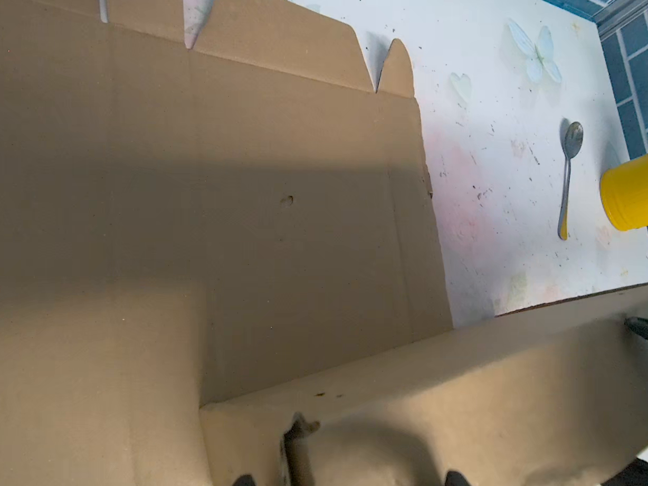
Distance of point (68, 325) from camera < 8 centimetres?
Options: No | Yes
=> No
Is the paper box seen at (126, 186) or point (573, 186) the nearer one?
Options: the paper box seen at (126, 186) | point (573, 186)
=> the paper box seen at (126, 186)
If you stretched a string from point (140, 476) straight to the paper box seen at (126, 186), how long would it be?
Options: 15.8 centimetres | 8.7 centimetres | 2.6 centimetres | 4.8 centimetres
=> 15.8 centimetres
What depth would a depth sensor at the camera report for point (521, 164)?
Options: 4.7 centimetres | 9.8 centimetres | 43.1 centimetres | 20.6 centimetres
=> 43.1 centimetres
Point (140, 476) and point (287, 48): which one is nearer to the camera?
Options: point (287, 48) | point (140, 476)
=> point (140, 476)
